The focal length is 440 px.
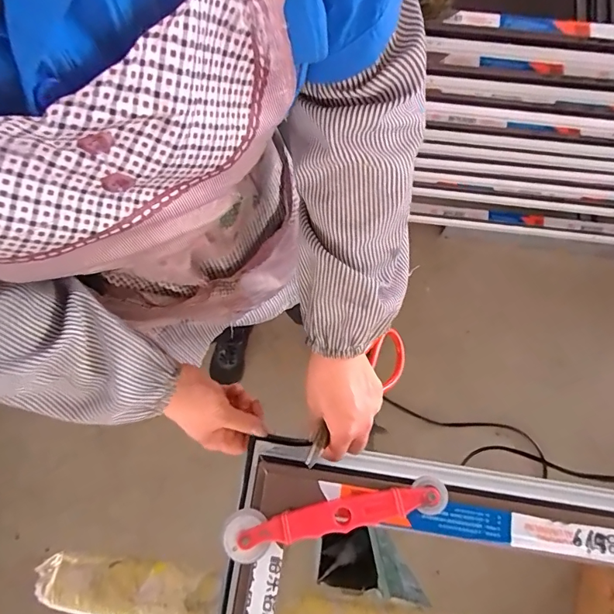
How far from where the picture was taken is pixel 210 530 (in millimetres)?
1444

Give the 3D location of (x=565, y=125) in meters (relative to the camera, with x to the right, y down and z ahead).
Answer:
(0.572, -0.401, 0.970)

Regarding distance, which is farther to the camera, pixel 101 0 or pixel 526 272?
pixel 526 272

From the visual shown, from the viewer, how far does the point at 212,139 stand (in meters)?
0.250

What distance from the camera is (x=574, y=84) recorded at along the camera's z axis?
0.879 metres

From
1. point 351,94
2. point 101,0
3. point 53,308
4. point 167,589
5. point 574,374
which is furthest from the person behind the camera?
point 574,374

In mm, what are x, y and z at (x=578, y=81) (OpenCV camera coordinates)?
(541, -450, 873)

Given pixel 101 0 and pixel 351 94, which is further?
pixel 351 94

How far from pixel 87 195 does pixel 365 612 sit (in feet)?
1.557

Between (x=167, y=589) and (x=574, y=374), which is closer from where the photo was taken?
(x=167, y=589)

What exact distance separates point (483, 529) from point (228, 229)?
366 mm

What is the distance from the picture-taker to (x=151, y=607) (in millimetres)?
458

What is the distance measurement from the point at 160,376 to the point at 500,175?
1.112 meters

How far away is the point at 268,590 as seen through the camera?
1.289ft

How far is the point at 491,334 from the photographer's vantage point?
1463 millimetres

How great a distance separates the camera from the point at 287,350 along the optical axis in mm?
1422

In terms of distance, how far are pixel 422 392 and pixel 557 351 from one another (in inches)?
18.24

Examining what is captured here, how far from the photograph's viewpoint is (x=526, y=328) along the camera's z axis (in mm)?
1461

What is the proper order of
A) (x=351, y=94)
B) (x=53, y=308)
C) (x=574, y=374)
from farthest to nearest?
(x=574, y=374)
(x=53, y=308)
(x=351, y=94)

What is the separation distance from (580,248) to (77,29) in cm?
159.7

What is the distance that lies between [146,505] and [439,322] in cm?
113.1

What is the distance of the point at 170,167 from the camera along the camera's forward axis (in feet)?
0.793

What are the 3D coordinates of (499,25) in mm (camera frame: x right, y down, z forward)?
(352, -514, 801)
